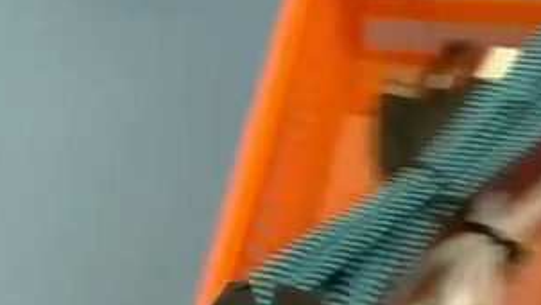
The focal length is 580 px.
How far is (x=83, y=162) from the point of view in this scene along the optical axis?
249mm

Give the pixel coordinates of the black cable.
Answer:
[409,115]

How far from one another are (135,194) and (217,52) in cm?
7.8

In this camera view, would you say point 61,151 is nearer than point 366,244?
No

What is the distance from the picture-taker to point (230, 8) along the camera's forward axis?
285 mm

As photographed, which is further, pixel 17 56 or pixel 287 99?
pixel 17 56

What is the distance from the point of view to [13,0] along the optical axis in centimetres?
30.8

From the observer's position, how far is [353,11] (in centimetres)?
22.4

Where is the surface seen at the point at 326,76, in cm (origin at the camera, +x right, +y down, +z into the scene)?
(2.0, -2.7, 22.0)

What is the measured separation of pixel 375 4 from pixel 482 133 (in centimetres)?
6.3

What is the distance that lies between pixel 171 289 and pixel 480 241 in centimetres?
10.9

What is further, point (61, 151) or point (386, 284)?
point (61, 151)

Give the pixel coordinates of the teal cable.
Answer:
(475, 148)

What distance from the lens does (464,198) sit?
0.614ft

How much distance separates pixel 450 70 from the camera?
218 mm

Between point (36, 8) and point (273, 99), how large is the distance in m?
0.183

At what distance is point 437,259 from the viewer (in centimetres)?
18.8

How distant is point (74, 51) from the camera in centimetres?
28.3

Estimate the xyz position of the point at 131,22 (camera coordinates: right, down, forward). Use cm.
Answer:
(-6.9, -6.4, 28.9)
